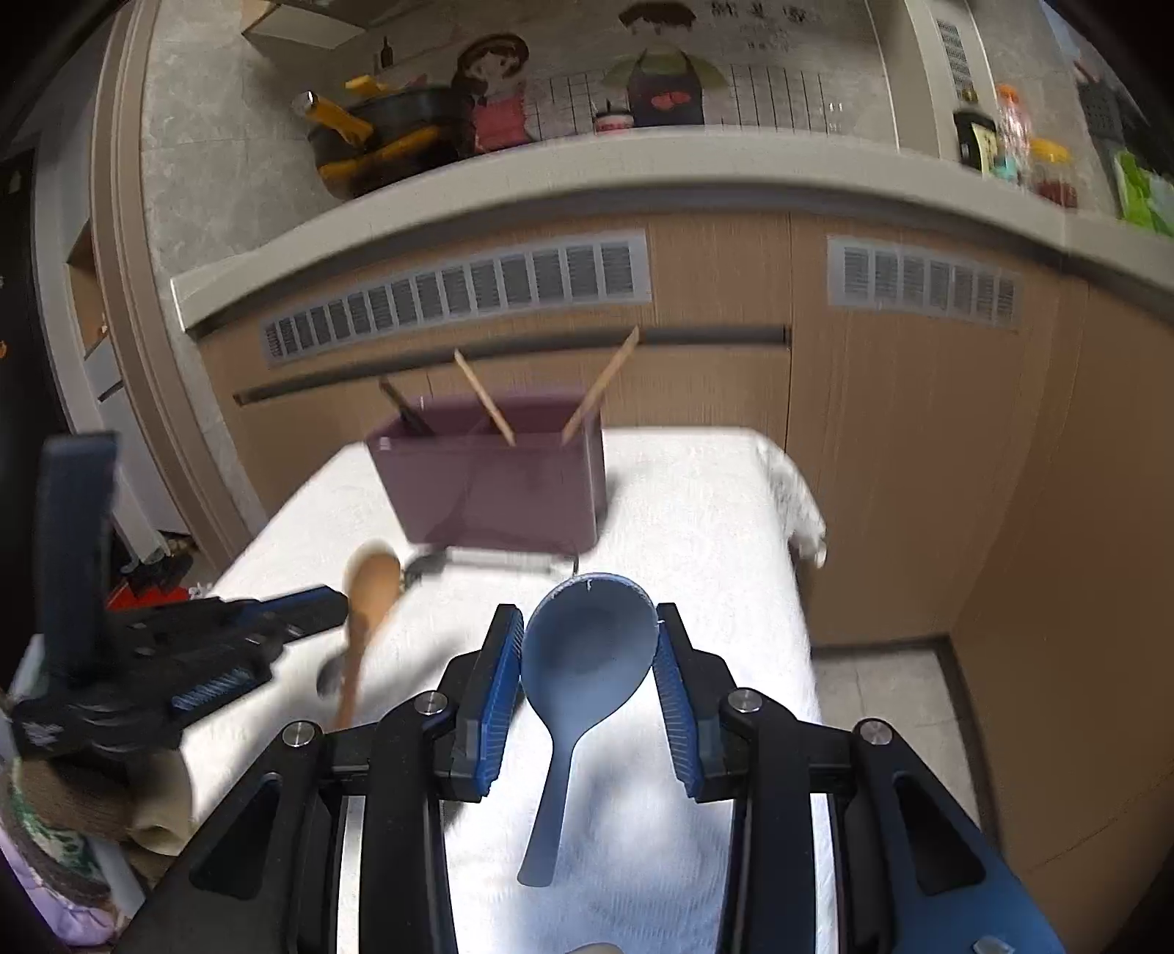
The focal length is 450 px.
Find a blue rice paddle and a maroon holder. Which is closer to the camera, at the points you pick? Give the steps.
Blue rice paddle: pixel (588, 643), depth ≈ 12.3 cm
Maroon holder: pixel (458, 488), depth ≈ 33.5 cm
Depths: 12.3 < 33.5
Closer: blue rice paddle
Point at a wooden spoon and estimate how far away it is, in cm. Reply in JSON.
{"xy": [373, 577], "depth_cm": 21.3}
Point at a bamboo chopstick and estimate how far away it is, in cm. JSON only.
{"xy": [483, 395], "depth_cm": 36.8}
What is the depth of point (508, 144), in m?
0.80
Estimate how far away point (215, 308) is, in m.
0.50
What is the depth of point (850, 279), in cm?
37.9
